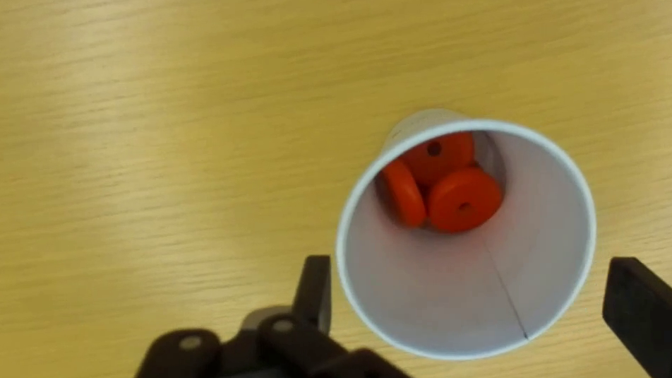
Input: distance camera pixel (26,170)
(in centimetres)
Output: Roughly 30.0 cm.
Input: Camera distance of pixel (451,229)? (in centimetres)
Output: Pixel (451,229) sits about 26.1 cm away.
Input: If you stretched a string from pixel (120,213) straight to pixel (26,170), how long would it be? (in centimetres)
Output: approx 5.4 cm
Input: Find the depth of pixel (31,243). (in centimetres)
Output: Looks like 31.5 cm.
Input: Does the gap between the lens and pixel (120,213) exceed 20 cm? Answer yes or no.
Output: Yes
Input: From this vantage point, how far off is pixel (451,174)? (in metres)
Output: That's 0.250 m.
